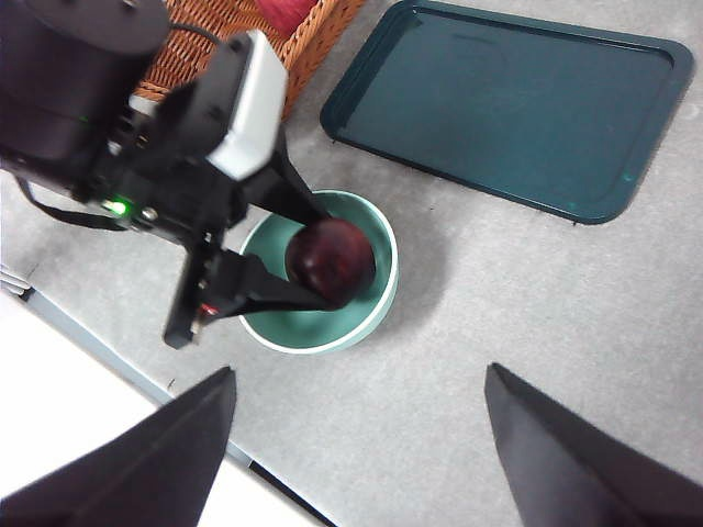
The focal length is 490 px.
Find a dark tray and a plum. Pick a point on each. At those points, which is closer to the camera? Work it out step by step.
Dark tray: pixel (540, 114), depth ≈ 38.6 cm
Plum: pixel (331, 260), depth ≈ 30.2 cm
Depths: 30.2 < 38.6
Closer to the camera: plum
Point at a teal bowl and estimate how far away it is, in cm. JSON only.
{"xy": [289, 332], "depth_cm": 35.1}
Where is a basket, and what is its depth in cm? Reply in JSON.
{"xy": [183, 55], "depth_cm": 52.9}
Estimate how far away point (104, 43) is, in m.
0.174
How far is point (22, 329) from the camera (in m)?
0.476
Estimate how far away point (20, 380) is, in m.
0.451
